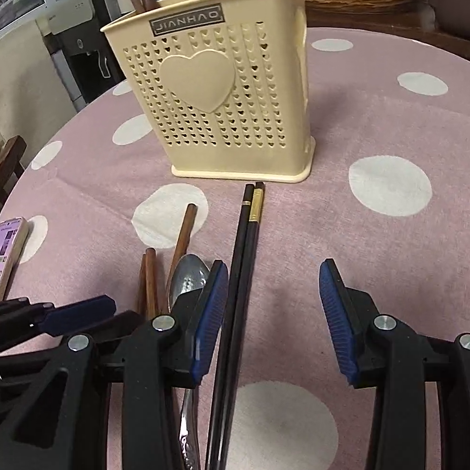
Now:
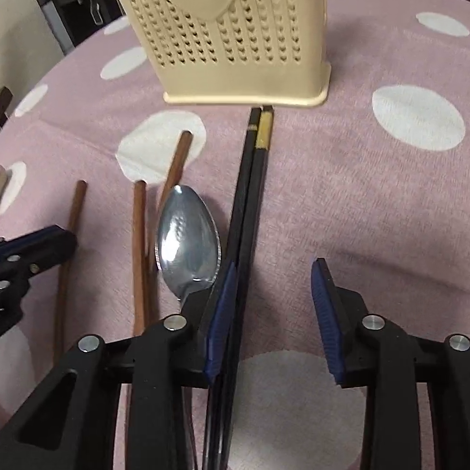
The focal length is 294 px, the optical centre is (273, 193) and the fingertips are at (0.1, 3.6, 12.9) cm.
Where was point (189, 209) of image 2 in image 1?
[195, 274]
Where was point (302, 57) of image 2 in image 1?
[287, 143]
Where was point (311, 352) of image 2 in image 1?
[291, 382]
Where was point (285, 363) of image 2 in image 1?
[271, 391]
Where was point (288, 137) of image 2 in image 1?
[276, 211]
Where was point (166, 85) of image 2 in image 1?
[173, 160]
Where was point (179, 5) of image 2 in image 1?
[183, 98]
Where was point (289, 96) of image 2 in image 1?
[277, 173]
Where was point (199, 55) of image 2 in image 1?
[201, 138]
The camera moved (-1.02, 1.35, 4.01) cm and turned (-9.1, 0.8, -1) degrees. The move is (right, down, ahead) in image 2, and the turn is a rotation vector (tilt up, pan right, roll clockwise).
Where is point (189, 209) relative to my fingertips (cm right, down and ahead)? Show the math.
In image 1: (195, 274)
Lens distortion: too large to triangulate
Depth ≈ 13.9 cm
Right of the camera = (x - centre x) · depth / focal length = (189 - 273) · 13.9 / 294 = -4.0 cm
Down from the camera = (y - centre y) · depth / focal length = (209 - 193) · 13.9 / 294 = 0.8 cm
From the fingertips = (right, down, depth) - fingertips = (-4.0, 0.8, 13.9) - (0.1, 3.6, 12.9) = (-4.1, -2.8, 1.0) cm
Between the fingers? no
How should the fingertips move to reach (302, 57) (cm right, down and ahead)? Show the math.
In image 1: (287, 143)
Lens distortion: too large to triangulate
Depth ≈ 16.9 cm
Right of the camera ≈ 1.8 cm
Down from the camera ≈ -8.5 cm
From the fingertips = (right, down, depth) - fingertips = (1.8, -8.5, 16.9) - (0.1, 3.6, 12.9) = (1.7, -12.1, 4.0) cm
Between the fingers? no
